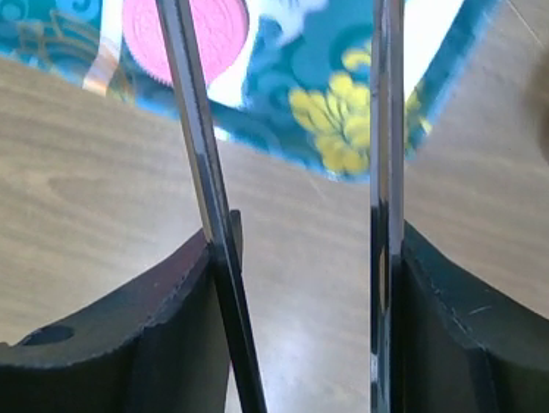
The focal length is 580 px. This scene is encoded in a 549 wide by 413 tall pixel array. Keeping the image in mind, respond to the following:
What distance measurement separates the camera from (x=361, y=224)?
0.25 metres

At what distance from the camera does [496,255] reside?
0.25 meters

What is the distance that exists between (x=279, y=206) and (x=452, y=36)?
3.87 inches

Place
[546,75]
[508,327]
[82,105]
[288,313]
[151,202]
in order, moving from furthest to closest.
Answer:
[288,313] → [151,202] → [82,105] → [546,75] → [508,327]

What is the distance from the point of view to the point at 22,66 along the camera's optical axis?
226 millimetres

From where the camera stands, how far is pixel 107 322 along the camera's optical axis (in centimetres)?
7.8

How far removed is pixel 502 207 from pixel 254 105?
0.370 ft

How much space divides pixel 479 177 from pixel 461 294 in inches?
6.10

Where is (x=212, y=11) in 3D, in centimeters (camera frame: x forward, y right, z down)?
(19.8, -2.1, -6.7)

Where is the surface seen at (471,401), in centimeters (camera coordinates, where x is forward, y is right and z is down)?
(6.3, 2.2, 2.2)

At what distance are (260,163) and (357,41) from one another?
0.210 ft

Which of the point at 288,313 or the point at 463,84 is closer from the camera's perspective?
the point at 463,84

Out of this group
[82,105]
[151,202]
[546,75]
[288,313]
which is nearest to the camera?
[546,75]

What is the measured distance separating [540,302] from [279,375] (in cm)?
13.4

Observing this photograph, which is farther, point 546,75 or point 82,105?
point 82,105

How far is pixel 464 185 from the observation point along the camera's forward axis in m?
0.23

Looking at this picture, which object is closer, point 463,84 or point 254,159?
point 463,84

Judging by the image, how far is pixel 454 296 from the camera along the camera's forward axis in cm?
8.9

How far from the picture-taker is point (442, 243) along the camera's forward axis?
249 millimetres

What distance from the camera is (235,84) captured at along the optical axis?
0.22 meters

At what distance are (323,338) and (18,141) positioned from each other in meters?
0.17

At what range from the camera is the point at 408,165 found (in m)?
0.23

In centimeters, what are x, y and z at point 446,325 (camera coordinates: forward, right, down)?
(7.7, 2.4, 1.6)
